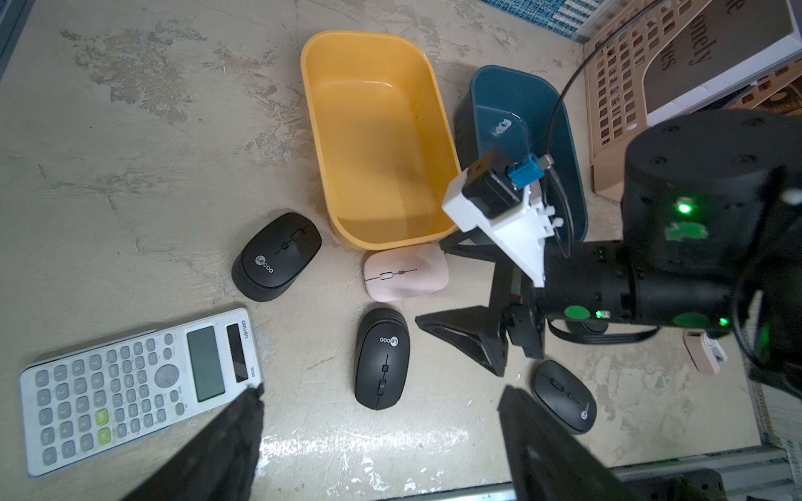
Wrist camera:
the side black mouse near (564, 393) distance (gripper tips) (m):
0.37
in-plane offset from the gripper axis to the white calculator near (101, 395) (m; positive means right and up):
(-0.24, -0.12)
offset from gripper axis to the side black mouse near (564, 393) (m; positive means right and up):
(0.22, -0.23)
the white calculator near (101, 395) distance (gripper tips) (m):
0.28
